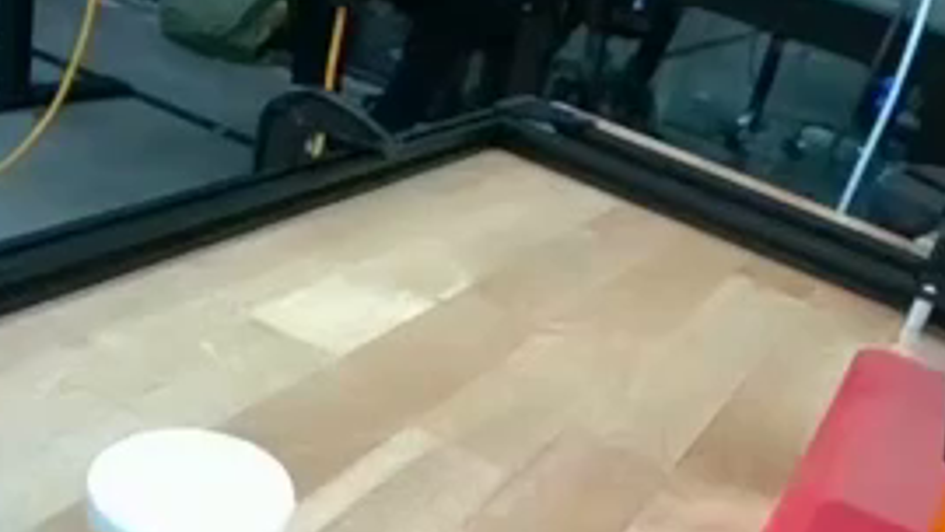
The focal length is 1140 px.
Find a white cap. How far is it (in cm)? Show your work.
Pixel: (190, 495)
Opposite edges: (89, 498), (295, 498)
Span in the image = 295 - 89 = 206 px
Actual span ≈ 4.4 cm
Distance from the camera = focal length * actual span / span in the image = 1140 * 4.4 / 206 = 24.3 cm
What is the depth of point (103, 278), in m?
0.455
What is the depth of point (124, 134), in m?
2.932
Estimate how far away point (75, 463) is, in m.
0.349
